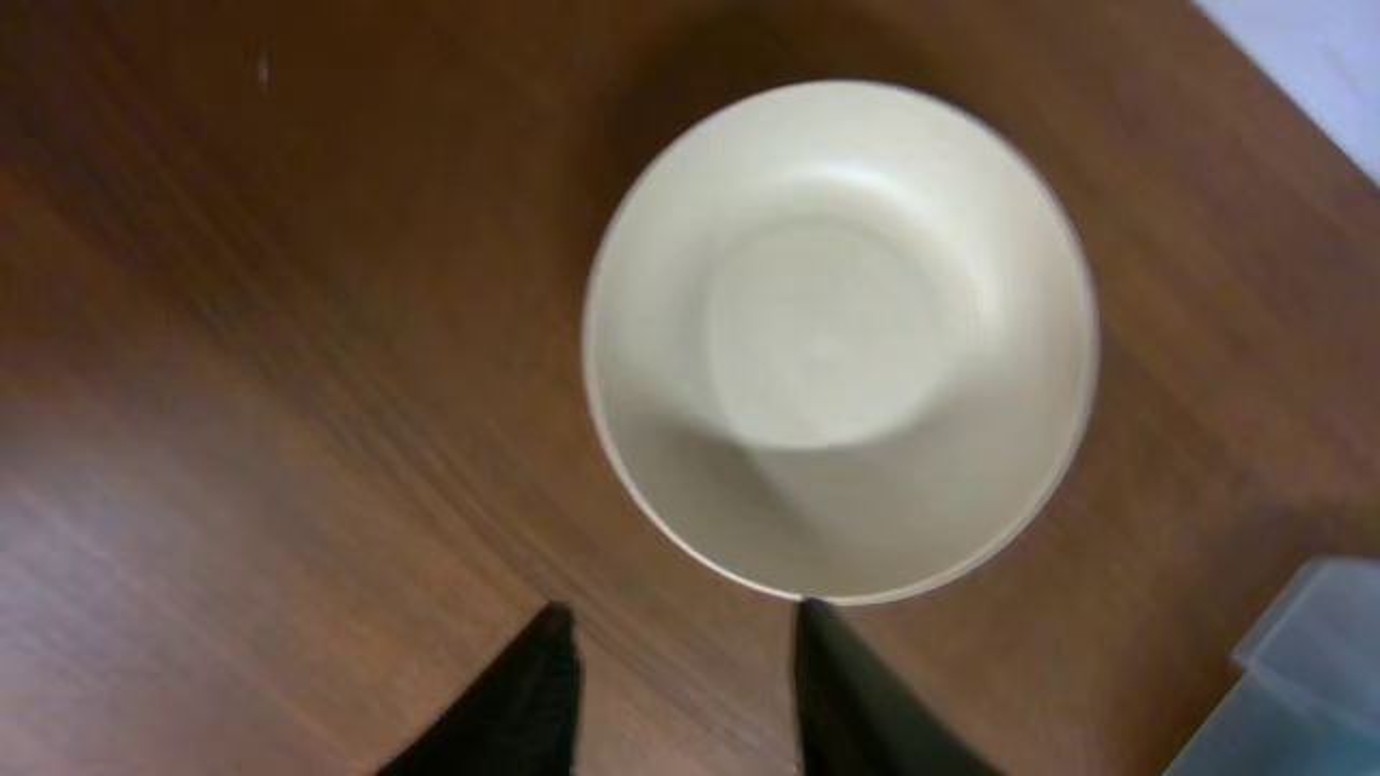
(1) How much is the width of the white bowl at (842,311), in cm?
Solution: 20.2
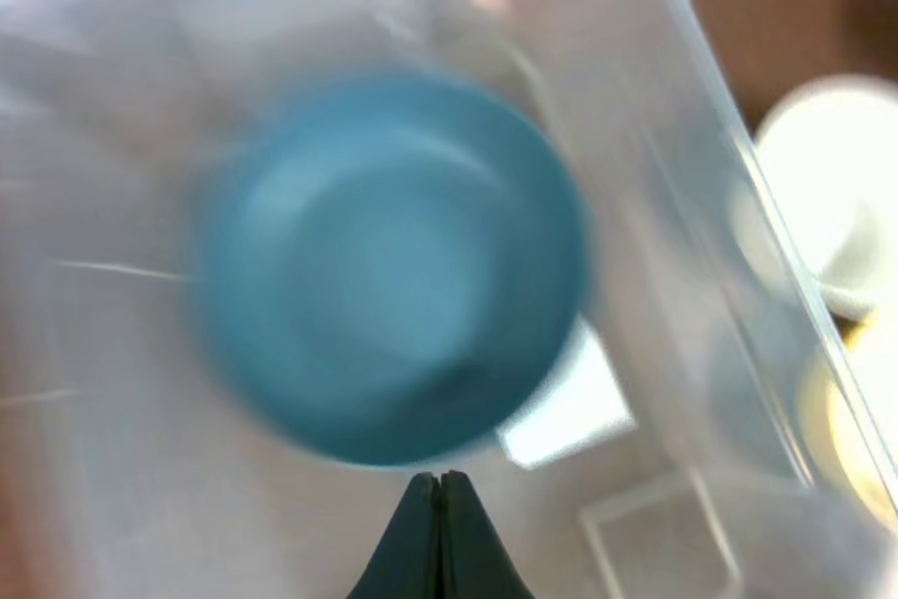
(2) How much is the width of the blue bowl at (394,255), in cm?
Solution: 20.0
